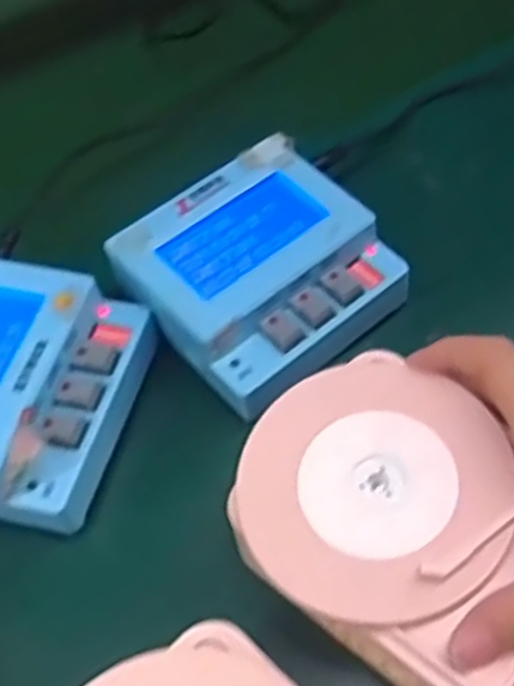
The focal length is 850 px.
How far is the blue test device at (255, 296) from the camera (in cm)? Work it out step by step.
Edge pixels: (171, 346), (362, 202)
Physical size ≈ 11.0 cm
Size in the image = √((362 - 171)² + (346 - 202)²) = 239 px
Depth = focal length · physical size / size in the image = 850 · 11.0 / 239 = 39.1 cm
